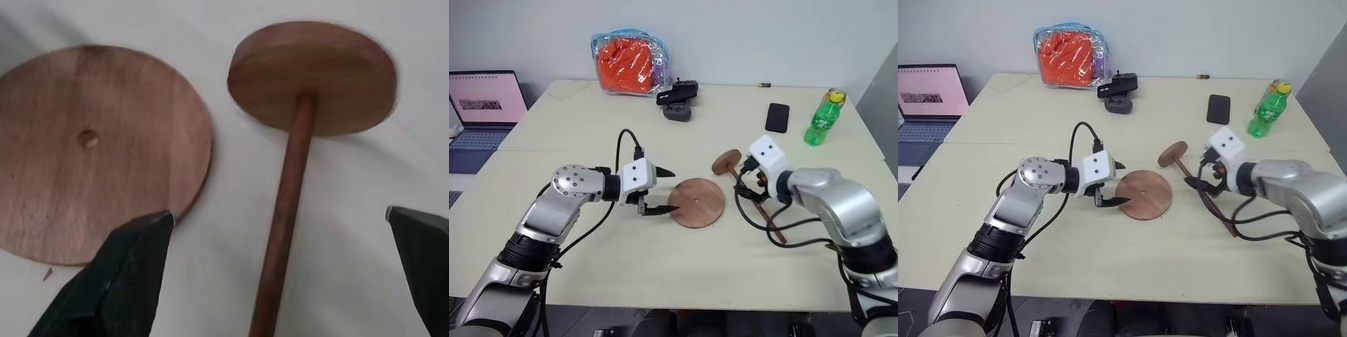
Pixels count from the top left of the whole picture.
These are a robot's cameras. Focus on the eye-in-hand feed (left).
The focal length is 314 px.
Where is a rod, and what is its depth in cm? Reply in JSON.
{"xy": [281, 230], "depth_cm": 14.9}
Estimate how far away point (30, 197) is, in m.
0.175
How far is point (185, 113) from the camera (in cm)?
21.3
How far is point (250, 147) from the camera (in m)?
0.219
